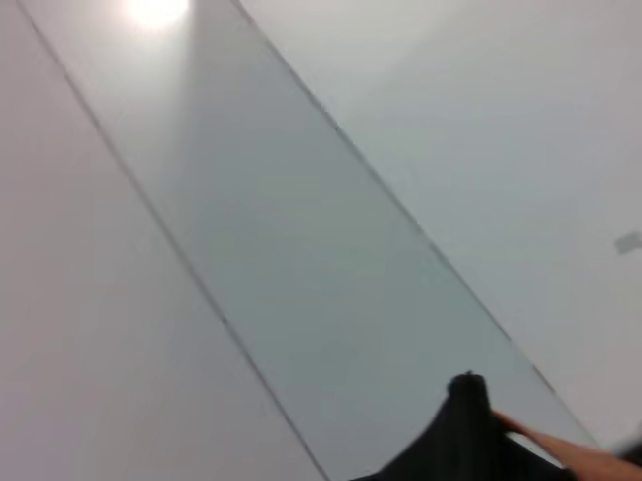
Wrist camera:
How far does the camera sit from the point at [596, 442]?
Approx. 29.6 in
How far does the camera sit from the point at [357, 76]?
Approx. 33.5 in
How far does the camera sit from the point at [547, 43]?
Approx. 28.2 in
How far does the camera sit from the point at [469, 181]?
Approx. 31.1 in
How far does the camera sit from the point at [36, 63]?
Approx. 27.1 in
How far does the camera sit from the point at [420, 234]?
Approx. 32.8 in
